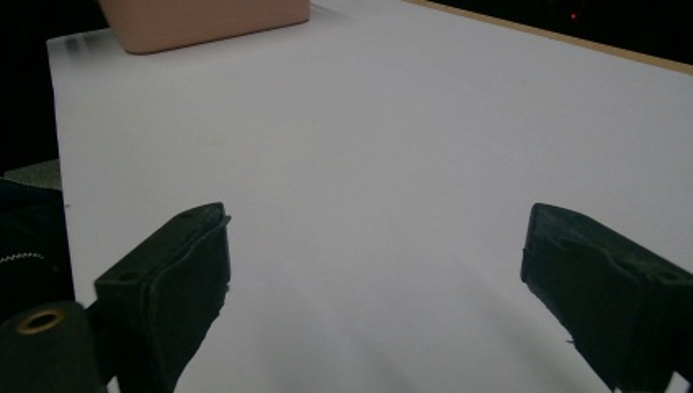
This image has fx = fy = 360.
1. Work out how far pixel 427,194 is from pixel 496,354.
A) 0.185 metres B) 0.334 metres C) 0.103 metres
C) 0.103 metres
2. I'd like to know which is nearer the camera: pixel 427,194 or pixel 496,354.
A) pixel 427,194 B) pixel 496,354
B) pixel 496,354
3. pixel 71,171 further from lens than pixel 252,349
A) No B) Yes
B) Yes
